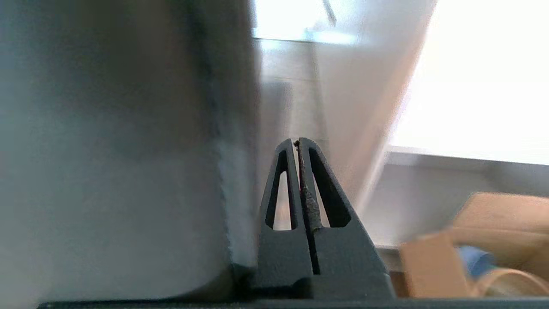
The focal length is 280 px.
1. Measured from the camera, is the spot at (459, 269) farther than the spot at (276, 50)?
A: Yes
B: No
B: No
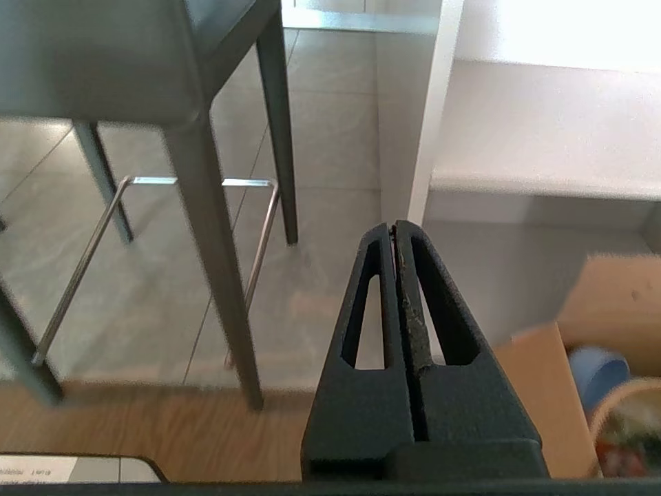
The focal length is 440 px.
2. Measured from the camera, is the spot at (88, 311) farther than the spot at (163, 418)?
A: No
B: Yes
B: Yes
